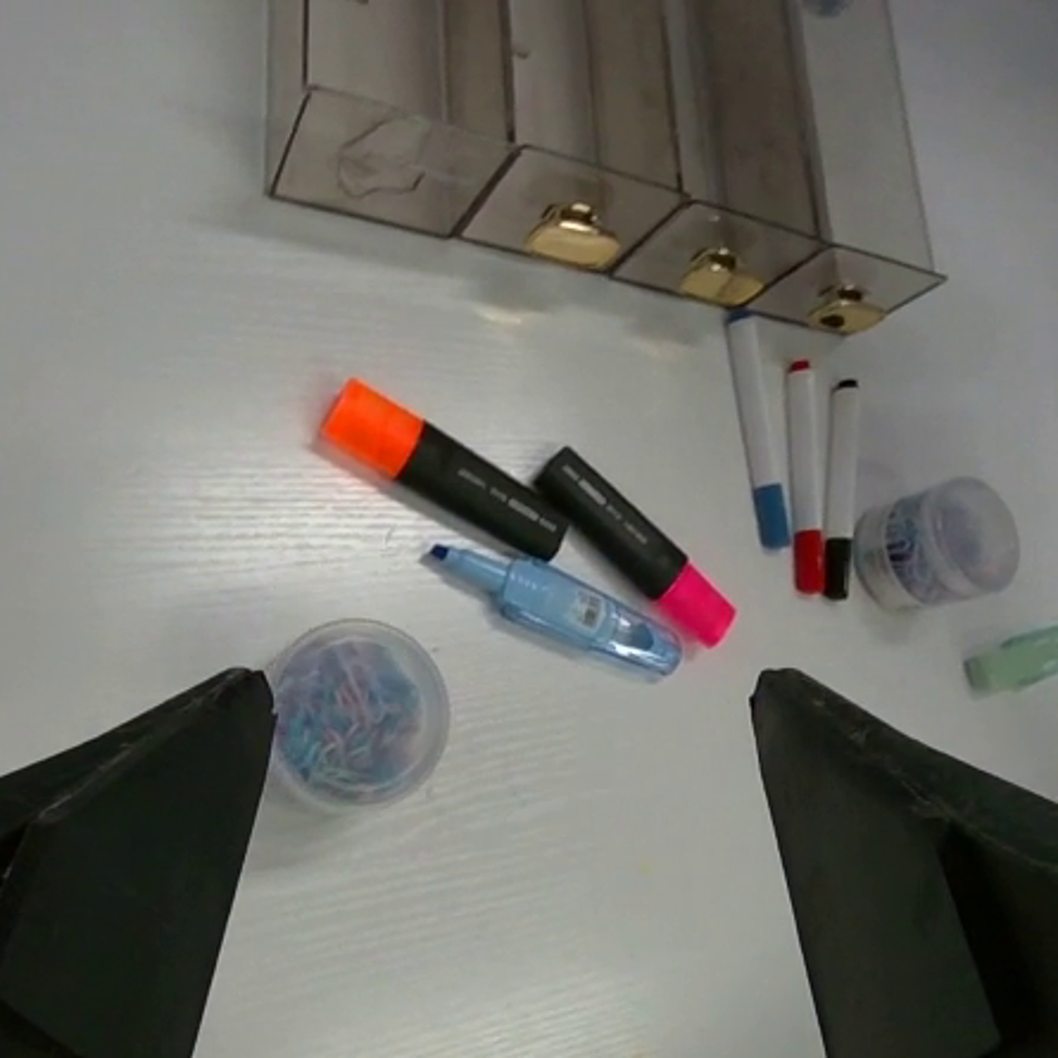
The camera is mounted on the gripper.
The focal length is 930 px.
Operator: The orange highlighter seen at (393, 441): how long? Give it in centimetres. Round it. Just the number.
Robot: 10
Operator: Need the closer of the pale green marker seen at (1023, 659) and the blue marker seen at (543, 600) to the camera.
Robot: blue marker
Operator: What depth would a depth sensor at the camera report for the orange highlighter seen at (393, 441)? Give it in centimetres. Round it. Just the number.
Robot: 35
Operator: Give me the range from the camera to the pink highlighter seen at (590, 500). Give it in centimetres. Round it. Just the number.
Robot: 39
